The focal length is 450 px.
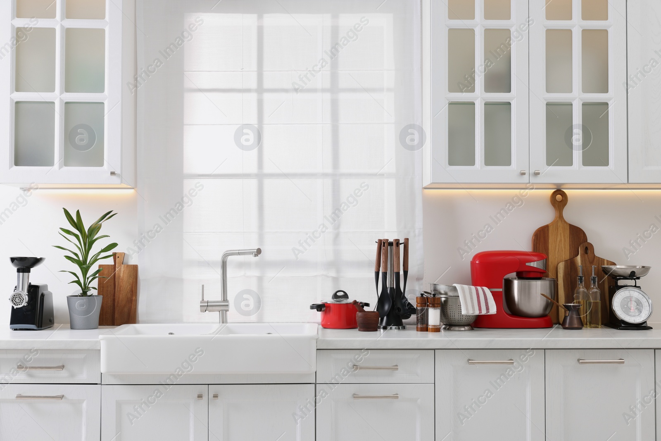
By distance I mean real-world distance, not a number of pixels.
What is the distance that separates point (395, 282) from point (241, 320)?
0.80 meters

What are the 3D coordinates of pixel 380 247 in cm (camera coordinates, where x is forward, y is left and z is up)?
(219, -24, -13)

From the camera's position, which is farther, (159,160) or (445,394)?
(159,160)

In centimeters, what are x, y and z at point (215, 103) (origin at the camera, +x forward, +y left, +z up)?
(234, 60, 61)

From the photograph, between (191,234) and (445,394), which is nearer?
(445,394)

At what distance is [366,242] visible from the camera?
7.62 ft

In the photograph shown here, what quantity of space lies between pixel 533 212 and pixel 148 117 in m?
2.08

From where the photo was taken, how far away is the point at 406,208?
2324 mm

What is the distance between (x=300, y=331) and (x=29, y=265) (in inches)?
50.7

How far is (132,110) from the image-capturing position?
89.7 inches

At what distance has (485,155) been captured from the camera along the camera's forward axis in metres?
2.13

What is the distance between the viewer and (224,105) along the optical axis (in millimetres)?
2342

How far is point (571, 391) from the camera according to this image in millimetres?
1836

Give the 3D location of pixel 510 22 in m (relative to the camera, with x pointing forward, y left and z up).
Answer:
(2.13, -0.85, 0.93)

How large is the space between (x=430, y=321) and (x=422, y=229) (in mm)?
514

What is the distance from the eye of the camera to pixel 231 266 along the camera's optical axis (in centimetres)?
231

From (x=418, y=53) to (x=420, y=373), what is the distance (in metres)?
1.57

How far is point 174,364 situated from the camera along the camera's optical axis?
1.74 m

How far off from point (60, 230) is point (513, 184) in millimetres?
2307

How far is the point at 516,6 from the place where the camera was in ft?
6.99
